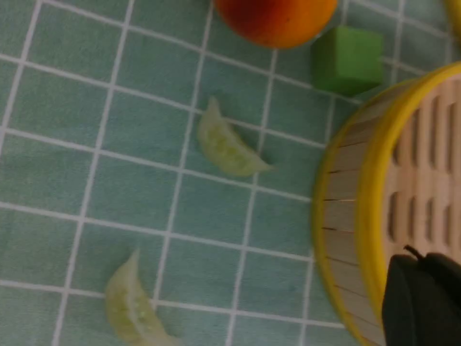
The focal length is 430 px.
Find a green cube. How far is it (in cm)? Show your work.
Pixel: (347, 49)
Opposite edges: (311, 61), (379, 61)
Size in the image = 379 - 311 = 68 px
Real size ≈ 4.7 cm
Depth = focal length * real size / size in the image = 430 * 4.7 / 68 = 29.7 cm
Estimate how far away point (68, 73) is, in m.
0.257
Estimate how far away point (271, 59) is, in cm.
30.5
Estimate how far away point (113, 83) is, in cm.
26.5
